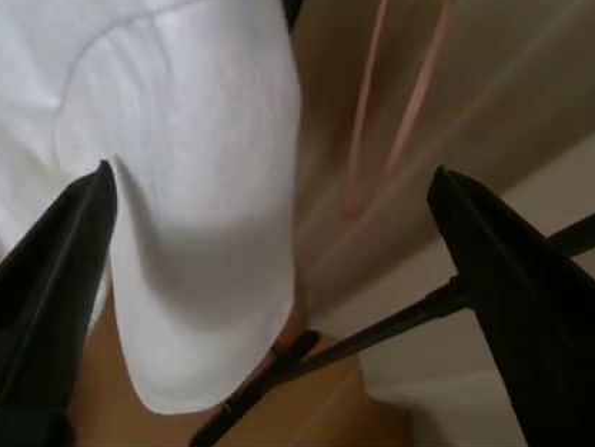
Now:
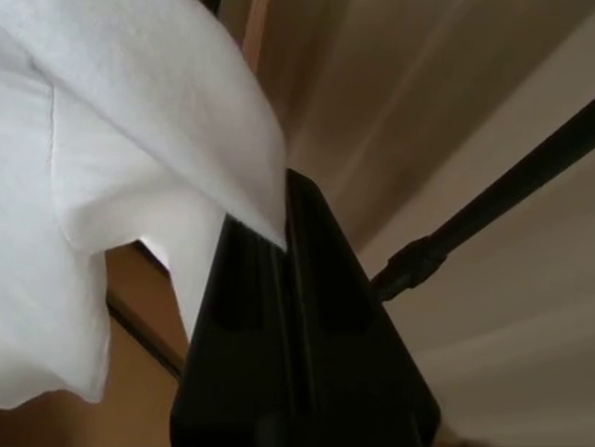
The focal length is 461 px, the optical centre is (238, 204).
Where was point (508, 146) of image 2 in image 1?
[579, 188]
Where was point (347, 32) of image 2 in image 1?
[429, 52]
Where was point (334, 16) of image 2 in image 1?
[419, 35]
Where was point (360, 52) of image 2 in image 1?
[438, 73]
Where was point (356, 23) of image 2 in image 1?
[440, 45]
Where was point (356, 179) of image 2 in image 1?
[406, 197]
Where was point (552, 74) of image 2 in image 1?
out of view
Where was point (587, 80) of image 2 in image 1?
out of view
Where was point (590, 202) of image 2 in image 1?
out of view
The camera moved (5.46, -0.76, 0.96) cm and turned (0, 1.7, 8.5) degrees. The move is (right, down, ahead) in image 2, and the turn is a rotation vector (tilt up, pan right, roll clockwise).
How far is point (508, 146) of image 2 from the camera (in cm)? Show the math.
Match in image 1: (579, 188)
Lens distortion: too large to triangulate
Depth ≈ 47.3 cm
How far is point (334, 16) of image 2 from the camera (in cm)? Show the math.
Match in image 1: (419, 35)
Lens distortion: small
Without the rotation = (419, 35) rotated by (0, -1.7, -8.5) degrees = (377, 13)
Disparity in x = 377 - 334 = 43 px
Pixels from centre = 377 - 238 = 139 px
Depth = (focal length · move right - pixels from centre · move ahead) / disparity = (461 · 5.46 - 139 · 0.96) / 43 = (2517.06 - 133.44) / 43 = 2383.62 / 43 = 55.4 cm
